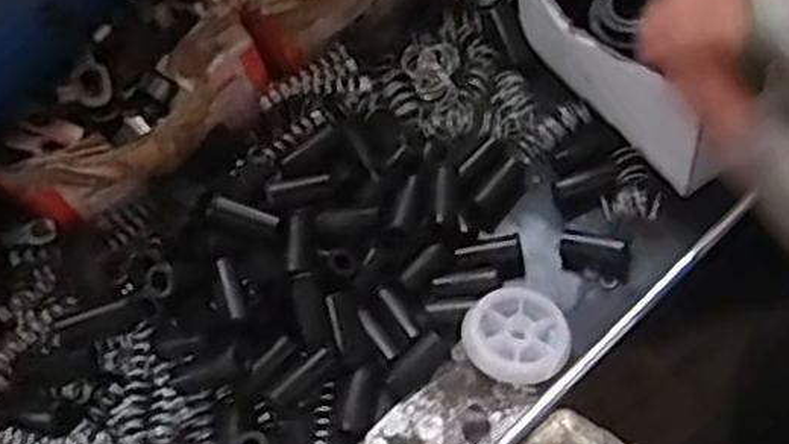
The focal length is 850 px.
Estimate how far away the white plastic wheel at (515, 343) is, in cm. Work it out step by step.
Opposite edges: (460, 337), (572, 338)
Actual span ~ 5.2 cm
Span in pixels = sqrt((572 - 460)**2 + (338 - 337)**2) = 112 px
Distance = focal length * actual span / span in pixels = 850 * 5.2 / 112 = 39.5 cm
